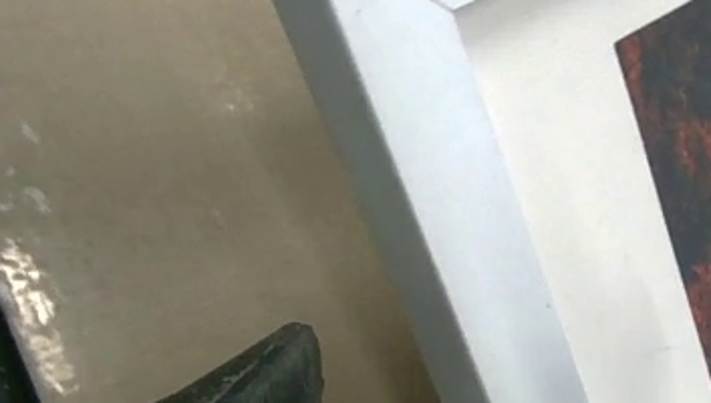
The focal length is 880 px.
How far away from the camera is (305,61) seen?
13.7cm

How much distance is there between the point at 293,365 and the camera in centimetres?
13.5

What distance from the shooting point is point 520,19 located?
0.515ft

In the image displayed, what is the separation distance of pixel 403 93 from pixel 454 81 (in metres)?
0.01

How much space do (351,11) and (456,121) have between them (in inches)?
0.94

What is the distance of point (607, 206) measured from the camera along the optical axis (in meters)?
0.17

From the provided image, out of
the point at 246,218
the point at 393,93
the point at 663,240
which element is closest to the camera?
the point at 393,93

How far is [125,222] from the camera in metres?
0.28

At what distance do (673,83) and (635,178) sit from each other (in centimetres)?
2.5

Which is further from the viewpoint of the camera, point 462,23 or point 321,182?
point 321,182

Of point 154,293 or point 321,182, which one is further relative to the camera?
point 321,182

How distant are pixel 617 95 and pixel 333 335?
140mm

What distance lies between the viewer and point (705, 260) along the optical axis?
188mm

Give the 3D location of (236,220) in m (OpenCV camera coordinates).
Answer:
(-0.035, 0.006, 0.288)

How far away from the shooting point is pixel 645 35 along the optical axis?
17.6 centimetres

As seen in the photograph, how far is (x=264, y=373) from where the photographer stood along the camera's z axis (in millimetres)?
123

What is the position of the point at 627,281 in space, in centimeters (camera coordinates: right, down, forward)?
(5.5, 1.6, 17.2)

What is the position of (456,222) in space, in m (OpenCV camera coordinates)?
(0.016, 0.003, 0.139)

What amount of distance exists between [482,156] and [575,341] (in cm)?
4.4

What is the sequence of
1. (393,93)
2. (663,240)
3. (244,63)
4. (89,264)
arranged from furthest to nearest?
(244,63)
(89,264)
(663,240)
(393,93)

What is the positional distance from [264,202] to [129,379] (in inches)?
2.72

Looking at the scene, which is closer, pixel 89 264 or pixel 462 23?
pixel 462 23

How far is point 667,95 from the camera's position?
0.592ft
